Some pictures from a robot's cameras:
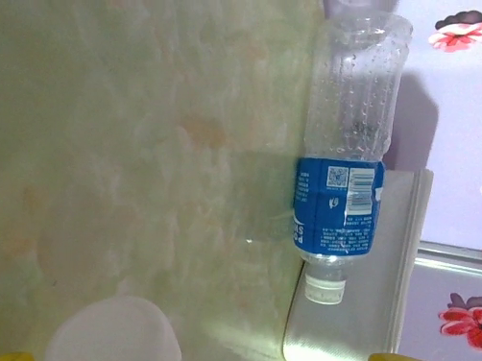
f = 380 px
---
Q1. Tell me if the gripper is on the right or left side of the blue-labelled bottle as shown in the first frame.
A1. Left.

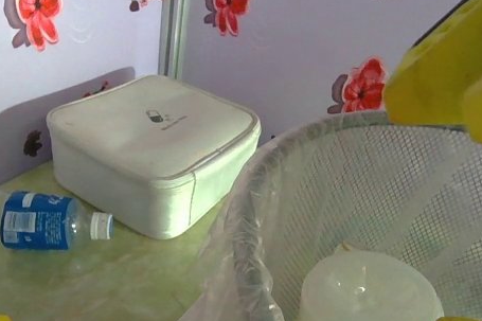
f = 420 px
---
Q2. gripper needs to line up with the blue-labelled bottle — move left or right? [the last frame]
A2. Left.

